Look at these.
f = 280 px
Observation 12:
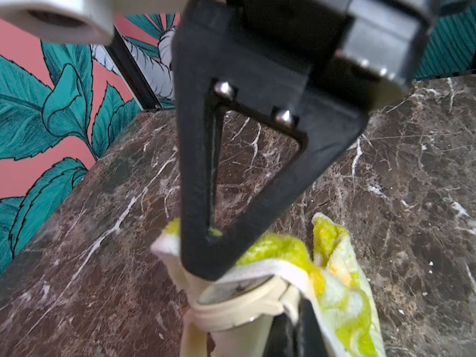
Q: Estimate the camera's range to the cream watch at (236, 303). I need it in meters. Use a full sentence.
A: The image puts the cream watch at (236, 303) at a depth of 0.099 m.
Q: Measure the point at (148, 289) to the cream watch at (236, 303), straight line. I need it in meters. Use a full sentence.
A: The distance from the point at (148, 289) to the cream watch at (236, 303) is 0.291 m.
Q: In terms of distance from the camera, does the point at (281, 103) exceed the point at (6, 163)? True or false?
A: False
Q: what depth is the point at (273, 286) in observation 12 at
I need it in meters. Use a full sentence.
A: The depth of the point at (273, 286) in observation 12 is 0.098 m.
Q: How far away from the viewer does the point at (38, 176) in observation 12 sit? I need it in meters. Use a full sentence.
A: The point at (38, 176) in observation 12 appears at a camera distance of 0.559 m.
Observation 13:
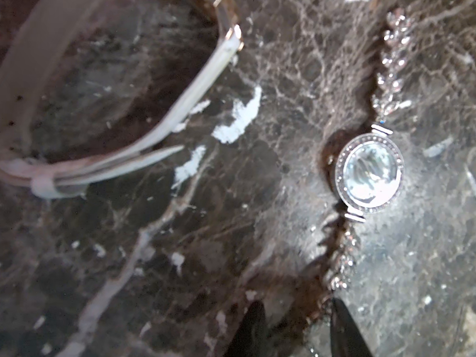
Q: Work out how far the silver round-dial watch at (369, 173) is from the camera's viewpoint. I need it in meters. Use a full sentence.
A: The silver round-dial watch at (369, 173) is at a depth of 0.096 m.
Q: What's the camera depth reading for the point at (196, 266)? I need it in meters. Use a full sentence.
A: In this image, the depth of the point at (196, 266) is roughly 0.100 m.
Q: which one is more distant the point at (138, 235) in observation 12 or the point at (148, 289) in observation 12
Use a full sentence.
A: As for the point at (138, 235) in observation 12 and the point at (148, 289) in observation 12, the farther away is the point at (138, 235) in observation 12.
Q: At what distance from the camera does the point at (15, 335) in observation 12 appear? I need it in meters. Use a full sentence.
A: The depth at the point at (15, 335) in observation 12 is 0.393 m.
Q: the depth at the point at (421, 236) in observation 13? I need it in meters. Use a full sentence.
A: From where the picture was taken, the point at (421, 236) in observation 13 is about 0.099 m away.
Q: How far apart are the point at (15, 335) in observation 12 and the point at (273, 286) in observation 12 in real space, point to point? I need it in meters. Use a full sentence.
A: The real-world distance between the point at (15, 335) in observation 12 and the point at (273, 286) in observation 12 is approximately 0.413 m.
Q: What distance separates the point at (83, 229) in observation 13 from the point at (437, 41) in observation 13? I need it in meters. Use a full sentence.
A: Measured point to point, the point at (83, 229) in observation 13 and the point at (437, 41) in observation 13 are 0.135 m apart.
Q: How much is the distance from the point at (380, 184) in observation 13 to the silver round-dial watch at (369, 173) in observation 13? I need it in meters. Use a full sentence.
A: The point at (380, 184) in observation 13 and the silver round-dial watch at (369, 173) in observation 13 are 0.006 m apart.
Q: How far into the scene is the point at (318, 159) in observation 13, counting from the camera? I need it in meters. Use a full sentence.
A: Looking through the camera, the point at (318, 159) in observation 13 is about 0.095 m away.
